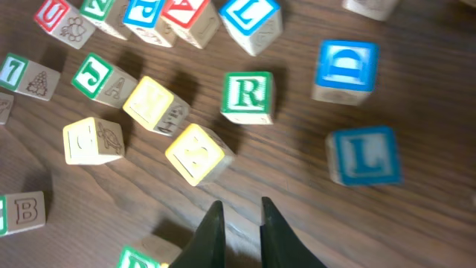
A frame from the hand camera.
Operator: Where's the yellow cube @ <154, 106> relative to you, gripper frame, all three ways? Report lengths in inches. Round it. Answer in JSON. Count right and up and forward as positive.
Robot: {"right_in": -2, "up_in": 1, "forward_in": 3}
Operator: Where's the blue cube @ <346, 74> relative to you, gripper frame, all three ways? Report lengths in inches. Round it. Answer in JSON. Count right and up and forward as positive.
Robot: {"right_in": 3, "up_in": 2, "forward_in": 3}
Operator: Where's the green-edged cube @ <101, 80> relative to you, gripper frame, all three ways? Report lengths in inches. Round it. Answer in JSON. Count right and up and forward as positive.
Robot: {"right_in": -4, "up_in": 1, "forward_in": 4}
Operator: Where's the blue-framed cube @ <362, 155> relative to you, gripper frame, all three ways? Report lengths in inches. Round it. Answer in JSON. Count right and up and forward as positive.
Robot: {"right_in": 3, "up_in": 0, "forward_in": 2}
